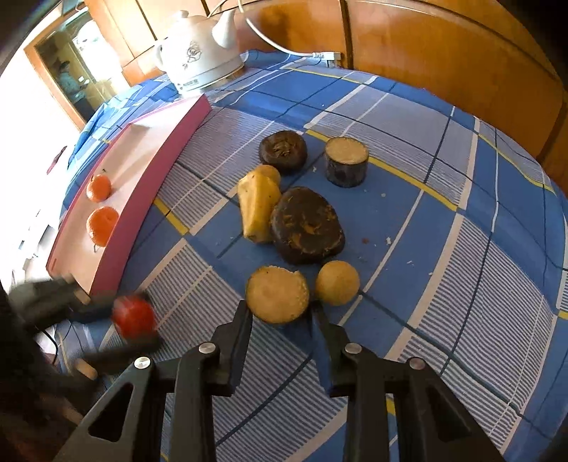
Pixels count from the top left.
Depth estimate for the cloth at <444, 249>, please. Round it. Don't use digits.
five inches
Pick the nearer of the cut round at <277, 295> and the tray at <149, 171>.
the cut round
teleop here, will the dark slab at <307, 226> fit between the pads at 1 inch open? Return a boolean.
false
